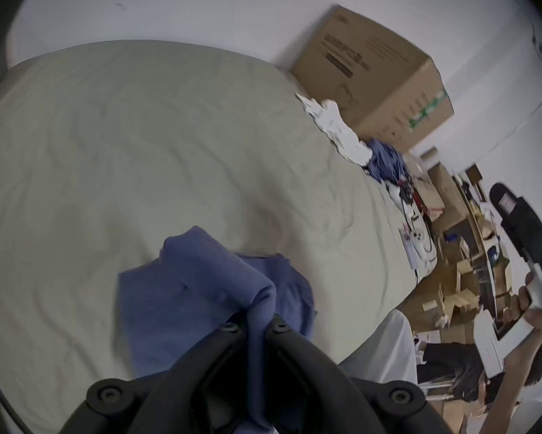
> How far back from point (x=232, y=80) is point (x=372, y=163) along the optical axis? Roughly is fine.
Point (x=372, y=163) sits 13 cm further back.
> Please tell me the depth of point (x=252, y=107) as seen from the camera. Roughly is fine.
Depth: 52 cm.
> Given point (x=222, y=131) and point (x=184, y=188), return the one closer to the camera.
I'd say point (x=184, y=188).
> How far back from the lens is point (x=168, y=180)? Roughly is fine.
About 30 cm from the camera.
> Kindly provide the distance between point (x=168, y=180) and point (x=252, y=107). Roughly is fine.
About 36 cm apart.
